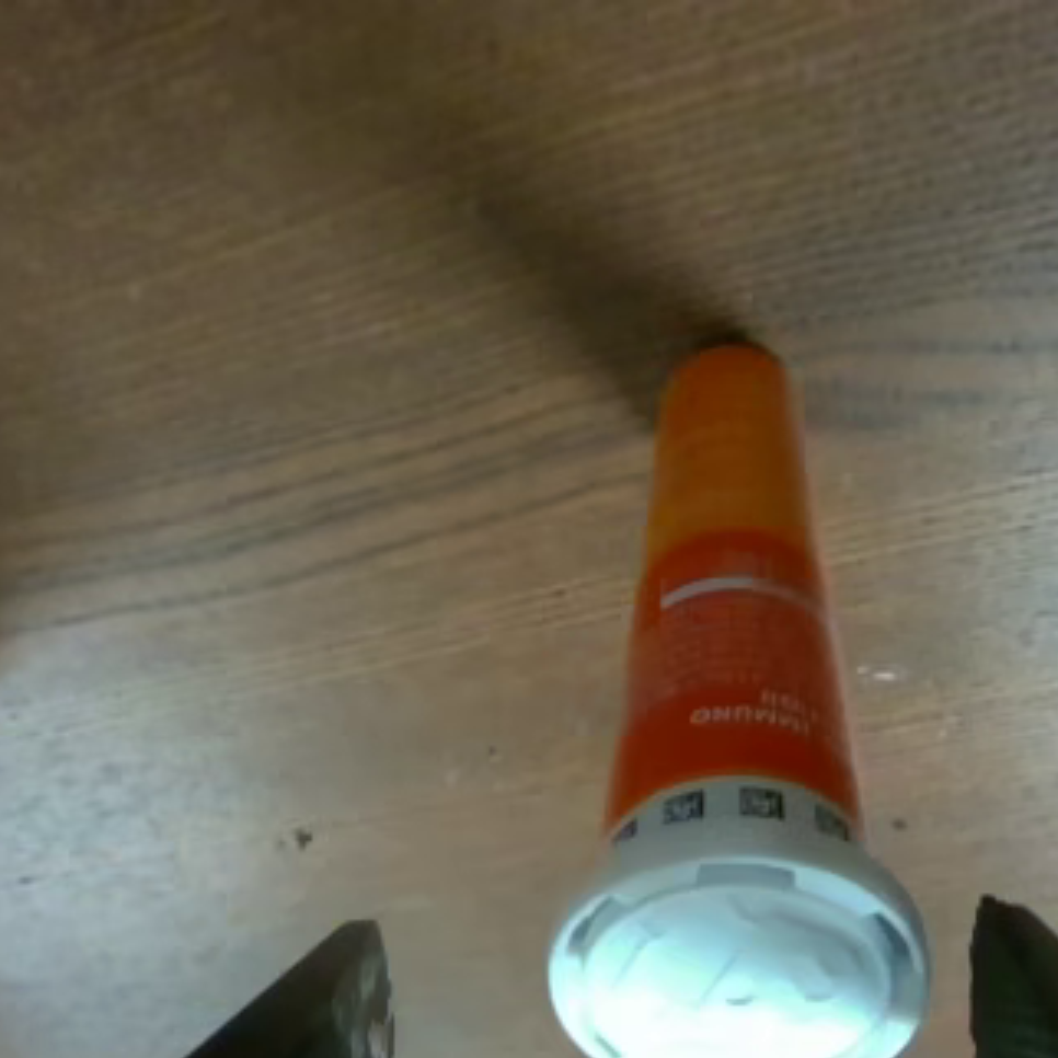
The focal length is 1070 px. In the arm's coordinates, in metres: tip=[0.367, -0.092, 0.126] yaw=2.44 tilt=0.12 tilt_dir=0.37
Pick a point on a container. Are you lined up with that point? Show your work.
Container: at (737, 947)
Where the gripper would land: (636, 975)
Gap right in the image ≈ 0.009 m
Gap up in the image ≈ 0.004 m
Image right, in the arm's axes = (cos(yaw), sin(yaw)) = (cos(2.44), sin(2.44)) = (-0.764, 0.645)
Image up, in the arm's axes = (-sin(yaw), cos(yaw)) = (-0.645, -0.764)
Move = gap right · image right + gap up · image up = 0.009 · (-0.764, 0.645) + 0.004 · (-0.645, -0.764) = (-0.009, 0.003) m
Target = tip + move = (0.367, -0.092) + (-0.009, 0.003) = (0.358, -0.089) m
Length of the move = √((-0.009)² + 0.003²) = 0.009 m
Lined up (within 0.02 m)? 0.009 < 0.02, so yes
